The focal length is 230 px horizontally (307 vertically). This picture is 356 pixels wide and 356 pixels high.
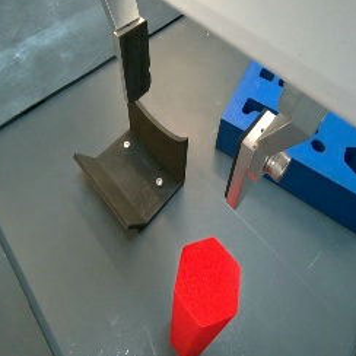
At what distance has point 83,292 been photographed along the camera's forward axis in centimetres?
26.9

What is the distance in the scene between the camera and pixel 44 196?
32.5 centimetres

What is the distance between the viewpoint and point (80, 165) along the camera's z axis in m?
0.307

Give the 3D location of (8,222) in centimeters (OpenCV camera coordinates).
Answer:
(-23.5, 4.6, 30.4)

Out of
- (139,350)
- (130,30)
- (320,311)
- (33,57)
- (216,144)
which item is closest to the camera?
(130,30)

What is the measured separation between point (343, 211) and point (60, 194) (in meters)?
0.396

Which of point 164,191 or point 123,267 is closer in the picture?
point 123,267

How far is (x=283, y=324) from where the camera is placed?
264 millimetres

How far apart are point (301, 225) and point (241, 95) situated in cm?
17.0

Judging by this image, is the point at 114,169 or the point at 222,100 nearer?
the point at 114,169

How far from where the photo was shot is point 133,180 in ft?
1.102

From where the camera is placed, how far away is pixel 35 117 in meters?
0.395

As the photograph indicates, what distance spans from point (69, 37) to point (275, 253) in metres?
0.460

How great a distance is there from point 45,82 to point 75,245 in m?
0.259

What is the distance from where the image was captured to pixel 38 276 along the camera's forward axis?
0.274 metres

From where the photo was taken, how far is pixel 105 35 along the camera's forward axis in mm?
470

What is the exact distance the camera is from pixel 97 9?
462 mm

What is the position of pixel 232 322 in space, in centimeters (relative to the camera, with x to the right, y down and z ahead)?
(6.3, 12.6, 26.2)

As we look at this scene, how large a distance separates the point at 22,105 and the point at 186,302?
41.7 centimetres

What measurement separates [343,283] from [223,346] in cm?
16.6

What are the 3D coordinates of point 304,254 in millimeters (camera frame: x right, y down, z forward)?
(167, 76, 303)

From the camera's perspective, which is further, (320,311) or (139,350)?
(320,311)

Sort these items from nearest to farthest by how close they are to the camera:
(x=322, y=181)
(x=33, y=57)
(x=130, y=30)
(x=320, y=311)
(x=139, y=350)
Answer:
(x=130, y=30)
(x=139, y=350)
(x=320, y=311)
(x=322, y=181)
(x=33, y=57)
